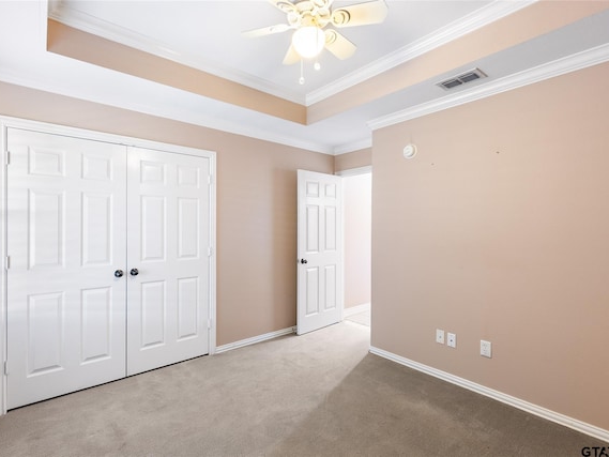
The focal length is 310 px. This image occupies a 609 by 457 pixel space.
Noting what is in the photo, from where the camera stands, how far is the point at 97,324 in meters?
2.58

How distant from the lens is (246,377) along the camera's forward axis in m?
2.79

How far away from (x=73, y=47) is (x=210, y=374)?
279 centimetres

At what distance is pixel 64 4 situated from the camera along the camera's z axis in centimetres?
191

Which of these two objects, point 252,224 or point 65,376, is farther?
point 252,224

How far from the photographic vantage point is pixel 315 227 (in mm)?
4099

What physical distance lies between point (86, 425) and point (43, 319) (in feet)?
2.89

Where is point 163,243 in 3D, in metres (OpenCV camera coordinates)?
(-1.37, 0.14, 2.95)

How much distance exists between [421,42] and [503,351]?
2466 mm

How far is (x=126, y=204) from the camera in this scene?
272cm

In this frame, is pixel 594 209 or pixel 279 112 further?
pixel 279 112

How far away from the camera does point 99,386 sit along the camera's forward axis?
2.57 m

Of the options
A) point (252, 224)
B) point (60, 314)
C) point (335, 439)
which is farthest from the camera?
point (252, 224)

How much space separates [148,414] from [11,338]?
117 cm

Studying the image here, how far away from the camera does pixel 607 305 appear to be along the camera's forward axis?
6.77 feet

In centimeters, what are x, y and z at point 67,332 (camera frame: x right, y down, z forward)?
(-193, 84, 244)

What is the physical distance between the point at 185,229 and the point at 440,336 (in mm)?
2642

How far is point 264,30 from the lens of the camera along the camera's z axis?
179 centimetres

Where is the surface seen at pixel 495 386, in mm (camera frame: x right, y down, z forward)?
(1514, 1262, 2531)

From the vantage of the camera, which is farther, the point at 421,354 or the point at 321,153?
the point at 321,153

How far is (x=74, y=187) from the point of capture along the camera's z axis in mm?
2454

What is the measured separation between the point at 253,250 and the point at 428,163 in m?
2.08

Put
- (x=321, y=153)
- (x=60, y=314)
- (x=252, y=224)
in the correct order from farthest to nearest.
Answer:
(x=321, y=153) → (x=252, y=224) → (x=60, y=314)
